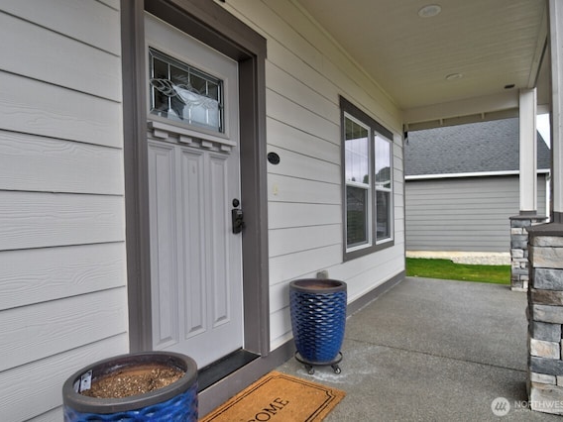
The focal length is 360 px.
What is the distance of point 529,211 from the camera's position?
5.24m

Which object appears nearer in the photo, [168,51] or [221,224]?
[168,51]

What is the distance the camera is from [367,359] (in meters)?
2.75

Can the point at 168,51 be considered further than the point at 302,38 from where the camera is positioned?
No

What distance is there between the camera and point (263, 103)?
250cm

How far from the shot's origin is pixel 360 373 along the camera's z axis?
8.18 ft

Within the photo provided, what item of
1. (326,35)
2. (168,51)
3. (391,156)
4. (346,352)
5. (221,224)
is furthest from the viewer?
(391,156)

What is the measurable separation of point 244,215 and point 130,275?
106 cm

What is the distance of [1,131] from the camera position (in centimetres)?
114

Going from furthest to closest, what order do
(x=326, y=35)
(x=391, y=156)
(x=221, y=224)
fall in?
1. (x=391, y=156)
2. (x=326, y=35)
3. (x=221, y=224)

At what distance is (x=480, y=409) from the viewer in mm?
2068

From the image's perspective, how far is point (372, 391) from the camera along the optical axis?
225cm

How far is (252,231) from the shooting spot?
2.45 meters

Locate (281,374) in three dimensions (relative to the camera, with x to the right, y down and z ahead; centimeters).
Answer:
(0, 113, 247)

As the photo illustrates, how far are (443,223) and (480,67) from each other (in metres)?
7.12

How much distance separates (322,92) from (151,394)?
120 inches

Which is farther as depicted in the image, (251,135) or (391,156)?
(391,156)

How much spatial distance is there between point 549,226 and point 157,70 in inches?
94.8

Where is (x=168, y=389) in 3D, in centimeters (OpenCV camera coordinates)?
(-33, 52, 104)

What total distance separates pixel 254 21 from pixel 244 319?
6.83 ft

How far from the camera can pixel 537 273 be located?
212 centimetres

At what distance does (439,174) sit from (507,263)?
3.24 metres

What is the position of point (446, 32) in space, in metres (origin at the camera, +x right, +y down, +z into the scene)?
(1.63, -1.78, 3.62)
